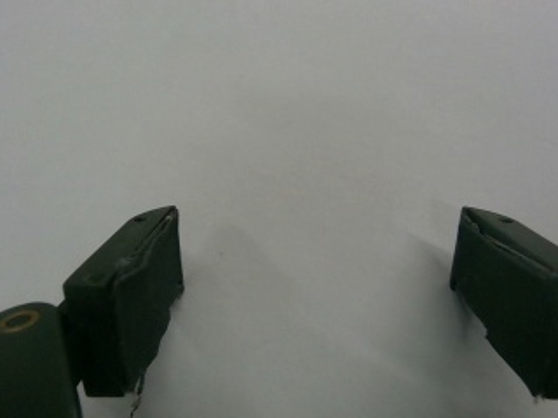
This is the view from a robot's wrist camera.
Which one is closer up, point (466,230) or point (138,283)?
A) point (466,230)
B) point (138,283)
B
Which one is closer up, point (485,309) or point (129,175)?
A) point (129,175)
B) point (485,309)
B
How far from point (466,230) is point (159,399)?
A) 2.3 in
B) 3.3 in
B
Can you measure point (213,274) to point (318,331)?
1.3 in
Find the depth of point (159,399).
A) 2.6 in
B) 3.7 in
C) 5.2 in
B
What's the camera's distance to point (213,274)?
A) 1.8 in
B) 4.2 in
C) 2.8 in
B
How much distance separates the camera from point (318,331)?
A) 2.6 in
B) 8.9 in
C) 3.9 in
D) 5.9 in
C
